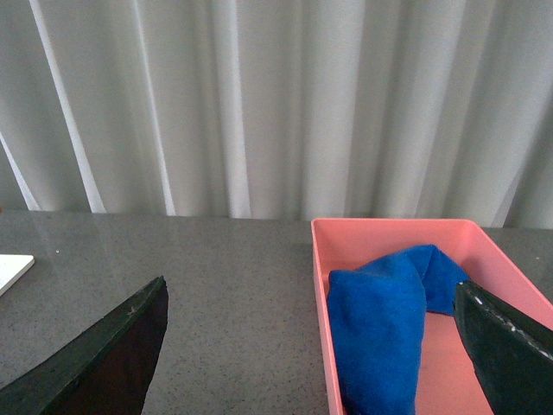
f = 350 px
- What is the distance between the camera and the blue towel? Roughly is fine. Write numbers in words. If it isn't there, say 'not visible'.
- Thirty-eight centimetres
